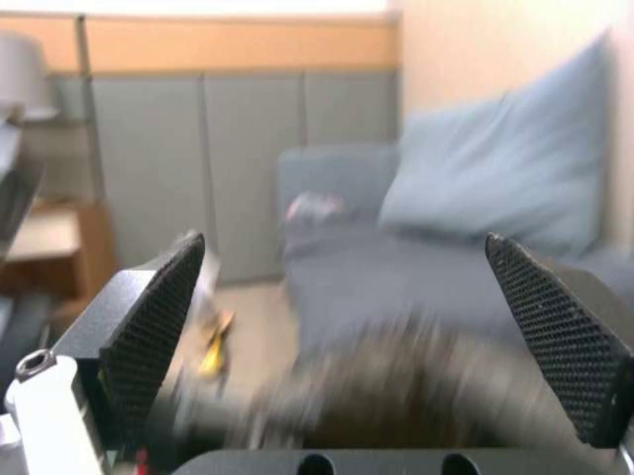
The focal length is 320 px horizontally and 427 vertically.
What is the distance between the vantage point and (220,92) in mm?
1702

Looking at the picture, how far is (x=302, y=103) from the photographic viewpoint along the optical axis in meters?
1.769

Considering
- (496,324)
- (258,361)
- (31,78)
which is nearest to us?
(496,324)

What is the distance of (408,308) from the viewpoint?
55.9cm

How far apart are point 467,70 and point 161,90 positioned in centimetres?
146.0

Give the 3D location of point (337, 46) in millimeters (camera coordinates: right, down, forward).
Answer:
(110, -793, 1760)

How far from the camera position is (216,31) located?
1.663 metres

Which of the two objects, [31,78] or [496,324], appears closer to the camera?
[496,324]

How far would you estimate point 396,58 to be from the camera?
5.964ft

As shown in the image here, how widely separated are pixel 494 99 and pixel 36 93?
1.870 metres

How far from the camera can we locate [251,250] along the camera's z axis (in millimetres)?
1836

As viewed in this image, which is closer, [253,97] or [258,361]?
[258,361]

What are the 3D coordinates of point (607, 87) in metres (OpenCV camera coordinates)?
(0.684, -0.270, 0.756)

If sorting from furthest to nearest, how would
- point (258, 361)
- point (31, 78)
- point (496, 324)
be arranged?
point (31, 78) > point (258, 361) > point (496, 324)

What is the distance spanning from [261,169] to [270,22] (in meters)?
0.582

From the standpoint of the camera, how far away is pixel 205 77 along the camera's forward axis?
1.682 meters

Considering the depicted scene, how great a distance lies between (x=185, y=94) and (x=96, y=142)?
488mm

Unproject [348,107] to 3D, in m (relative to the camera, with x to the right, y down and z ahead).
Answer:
(0.172, -0.557, 1.809)

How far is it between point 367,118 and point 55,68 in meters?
1.598

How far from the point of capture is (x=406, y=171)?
1126mm

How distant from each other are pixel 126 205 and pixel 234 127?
2.137 feet

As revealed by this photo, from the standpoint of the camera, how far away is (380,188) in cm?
168.7

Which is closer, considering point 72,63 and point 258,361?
point 258,361
